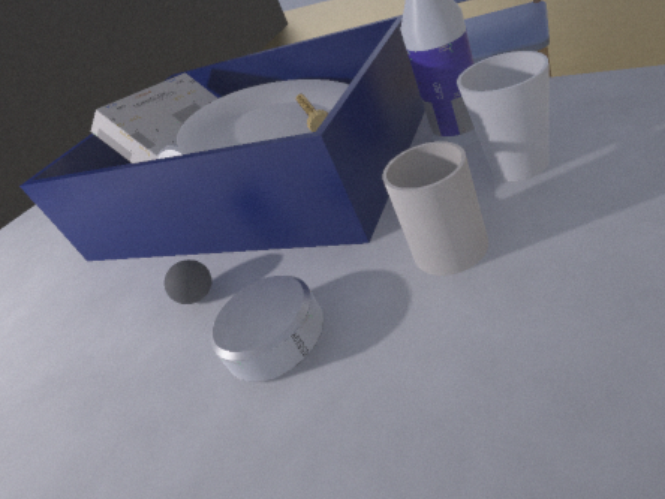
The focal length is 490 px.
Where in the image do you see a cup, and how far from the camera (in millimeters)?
(509, 111), 396 millimeters

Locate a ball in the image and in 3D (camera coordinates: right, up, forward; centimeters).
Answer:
(187, 282), at (-13.2, -2.9, 47.7)

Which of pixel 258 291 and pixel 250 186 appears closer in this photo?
pixel 258 291

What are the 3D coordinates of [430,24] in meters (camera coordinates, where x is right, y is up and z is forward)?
(0.095, 0.220, 0.457)

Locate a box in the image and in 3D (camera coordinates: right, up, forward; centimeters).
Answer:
(150, 117), at (-23.0, 16.9, 64.1)

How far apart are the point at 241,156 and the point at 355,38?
0.292 meters

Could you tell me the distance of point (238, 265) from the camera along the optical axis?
0.526 metres

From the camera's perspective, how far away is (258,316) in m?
0.394

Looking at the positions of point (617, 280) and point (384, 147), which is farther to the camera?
point (384, 147)

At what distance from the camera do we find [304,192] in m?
0.451

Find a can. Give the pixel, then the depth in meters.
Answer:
[267,328], 0.380 meters

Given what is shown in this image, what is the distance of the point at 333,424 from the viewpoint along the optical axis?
337 mm

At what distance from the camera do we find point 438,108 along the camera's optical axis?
1.689ft

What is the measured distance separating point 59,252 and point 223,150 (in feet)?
1.303

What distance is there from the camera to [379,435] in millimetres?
317

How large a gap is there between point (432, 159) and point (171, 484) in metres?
0.300

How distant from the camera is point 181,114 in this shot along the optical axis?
67.2cm

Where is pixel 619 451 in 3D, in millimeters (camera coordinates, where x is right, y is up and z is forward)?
(150, -106, 252)

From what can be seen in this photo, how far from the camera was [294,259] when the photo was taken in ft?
1.625

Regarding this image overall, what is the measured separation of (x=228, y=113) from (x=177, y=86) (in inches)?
4.52

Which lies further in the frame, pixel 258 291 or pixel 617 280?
pixel 258 291
